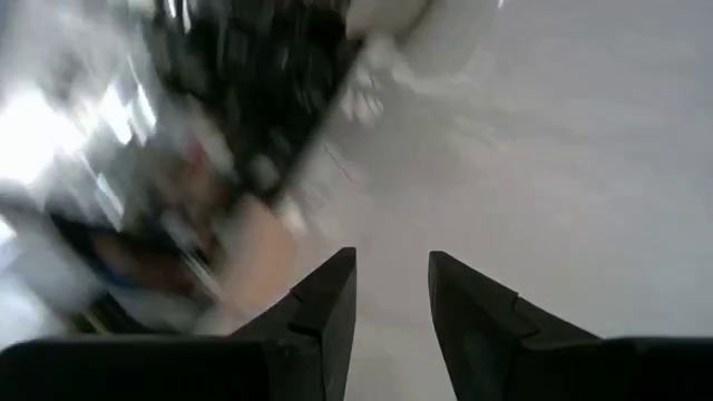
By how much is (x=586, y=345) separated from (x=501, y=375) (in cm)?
2.3

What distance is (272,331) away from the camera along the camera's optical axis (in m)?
0.060

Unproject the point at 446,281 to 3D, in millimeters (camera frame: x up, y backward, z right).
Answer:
(-19, -84, 21)

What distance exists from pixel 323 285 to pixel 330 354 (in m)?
0.015

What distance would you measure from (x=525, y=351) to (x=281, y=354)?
0.036 m

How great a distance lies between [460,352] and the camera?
0.078m

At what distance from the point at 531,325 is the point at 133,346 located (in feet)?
0.190

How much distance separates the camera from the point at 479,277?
8.1cm

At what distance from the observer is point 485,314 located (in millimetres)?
65

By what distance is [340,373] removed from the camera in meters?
0.079

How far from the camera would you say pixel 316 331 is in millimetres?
60

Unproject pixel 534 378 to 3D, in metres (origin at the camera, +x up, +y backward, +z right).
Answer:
(-0.025, -0.050, 0.025)

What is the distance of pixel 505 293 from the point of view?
0.240 ft

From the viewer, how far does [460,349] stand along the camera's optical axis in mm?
78

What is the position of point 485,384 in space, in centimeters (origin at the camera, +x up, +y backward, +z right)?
(-3.4, -6.6, 2.3)

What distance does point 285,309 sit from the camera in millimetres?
68
